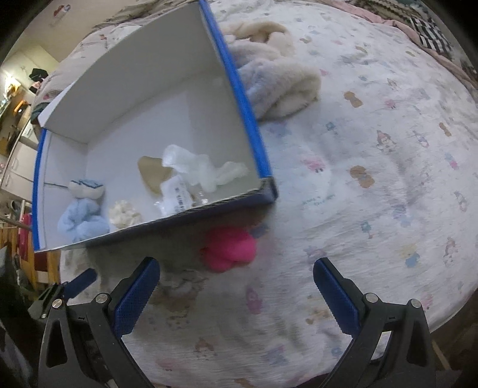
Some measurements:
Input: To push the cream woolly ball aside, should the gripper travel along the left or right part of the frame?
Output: Left.
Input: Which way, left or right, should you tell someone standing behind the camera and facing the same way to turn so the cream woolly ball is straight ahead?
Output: Left.
